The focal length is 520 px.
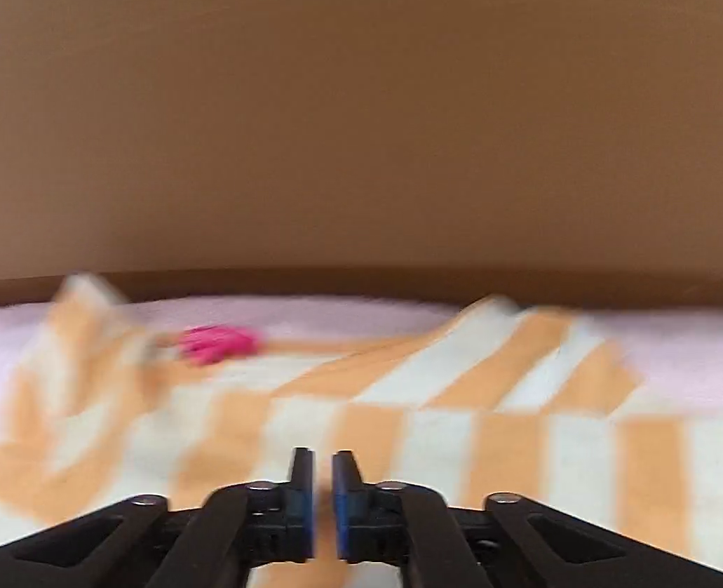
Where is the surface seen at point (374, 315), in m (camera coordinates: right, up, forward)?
(0.008, -0.012, 0.293)

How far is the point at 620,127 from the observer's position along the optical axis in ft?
0.718

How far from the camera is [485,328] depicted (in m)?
0.254

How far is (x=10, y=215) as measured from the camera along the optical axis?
1.065ft

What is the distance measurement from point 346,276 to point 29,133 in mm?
230

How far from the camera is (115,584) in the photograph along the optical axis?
0.062 meters

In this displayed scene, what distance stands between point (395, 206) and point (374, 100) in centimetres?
6.1

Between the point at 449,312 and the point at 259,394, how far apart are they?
122mm

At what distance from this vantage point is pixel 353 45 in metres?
0.221

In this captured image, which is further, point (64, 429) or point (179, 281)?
point (179, 281)

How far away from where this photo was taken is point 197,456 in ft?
0.672

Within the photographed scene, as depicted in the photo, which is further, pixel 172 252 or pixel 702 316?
pixel 172 252

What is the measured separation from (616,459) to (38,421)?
275mm

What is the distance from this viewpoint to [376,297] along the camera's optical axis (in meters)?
0.317

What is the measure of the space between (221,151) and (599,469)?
9.46 inches

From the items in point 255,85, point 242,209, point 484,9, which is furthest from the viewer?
point 242,209

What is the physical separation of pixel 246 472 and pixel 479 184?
0.177 meters

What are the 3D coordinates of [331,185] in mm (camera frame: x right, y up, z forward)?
(-16, 58, 273)

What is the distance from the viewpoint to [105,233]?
0.323m

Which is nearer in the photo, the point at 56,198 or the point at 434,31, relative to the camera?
the point at 434,31

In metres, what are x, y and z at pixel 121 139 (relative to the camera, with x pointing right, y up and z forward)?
(-0.139, 0.094, 0.273)

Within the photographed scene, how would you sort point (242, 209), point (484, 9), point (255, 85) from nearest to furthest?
point (484, 9)
point (255, 85)
point (242, 209)

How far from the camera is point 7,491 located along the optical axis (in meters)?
0.195
